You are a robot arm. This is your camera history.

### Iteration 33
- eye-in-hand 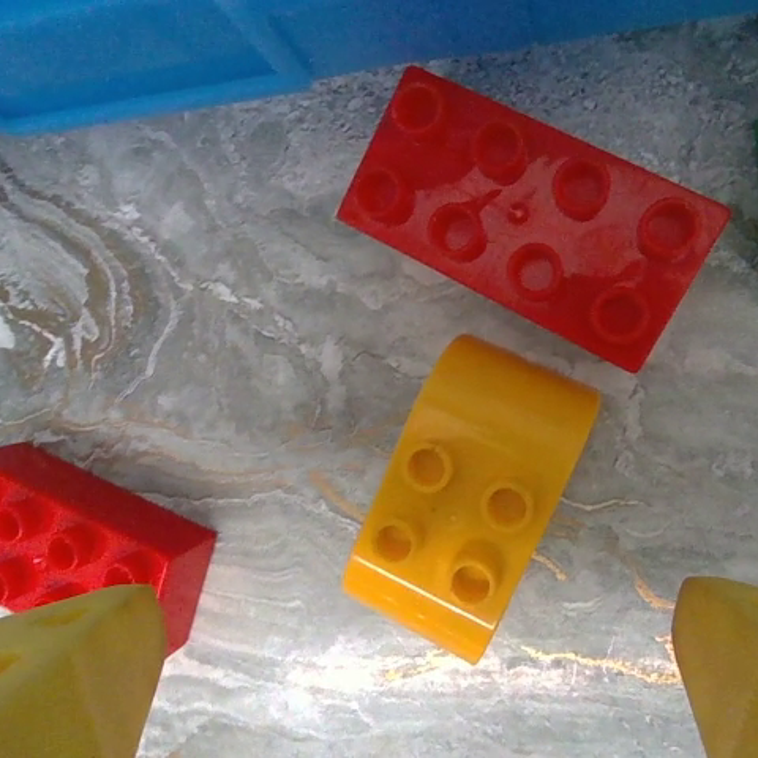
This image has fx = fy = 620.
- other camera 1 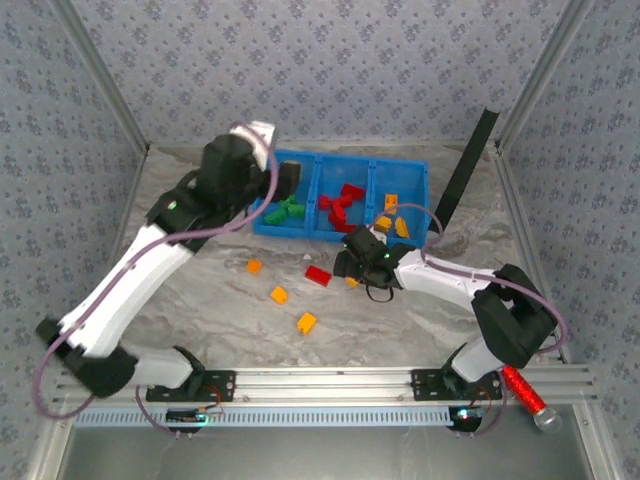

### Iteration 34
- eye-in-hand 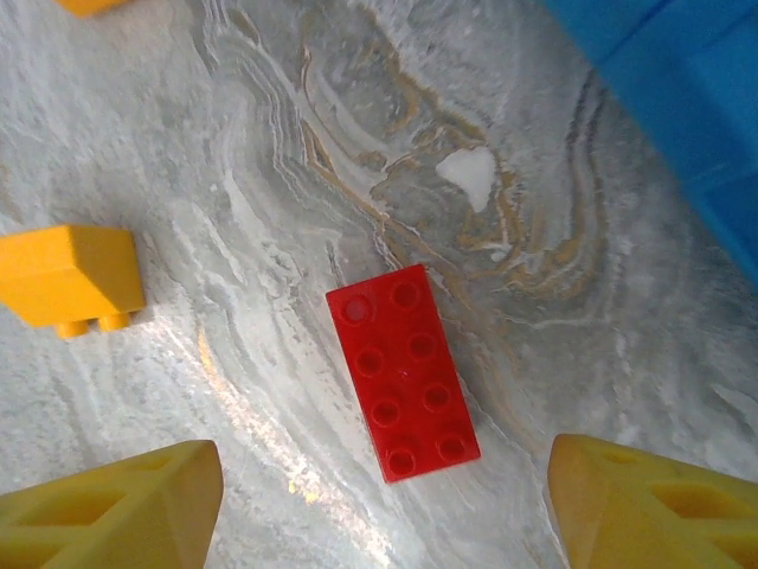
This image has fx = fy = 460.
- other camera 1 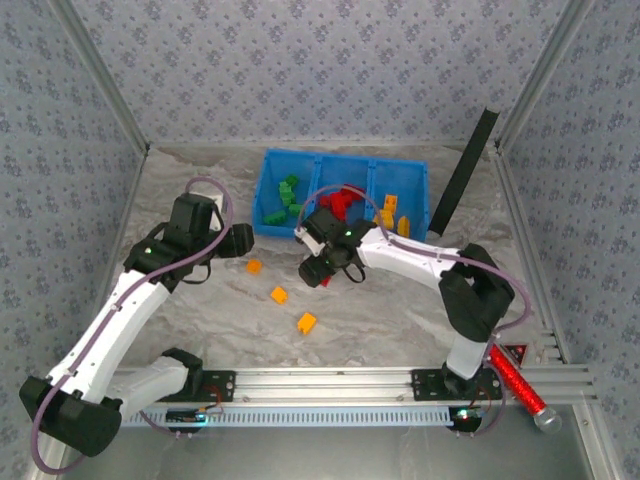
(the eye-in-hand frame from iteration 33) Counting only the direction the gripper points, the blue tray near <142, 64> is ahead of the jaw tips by 5 cm.
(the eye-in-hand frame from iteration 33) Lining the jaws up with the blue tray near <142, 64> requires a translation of 5 cm left and 8 cm up.
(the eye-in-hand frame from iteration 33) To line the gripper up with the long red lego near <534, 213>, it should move 2 cm right and 5 cm up.
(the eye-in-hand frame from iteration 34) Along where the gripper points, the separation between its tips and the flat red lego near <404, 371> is 5 cm.
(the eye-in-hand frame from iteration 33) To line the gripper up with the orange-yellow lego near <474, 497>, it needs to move 1 cm right.
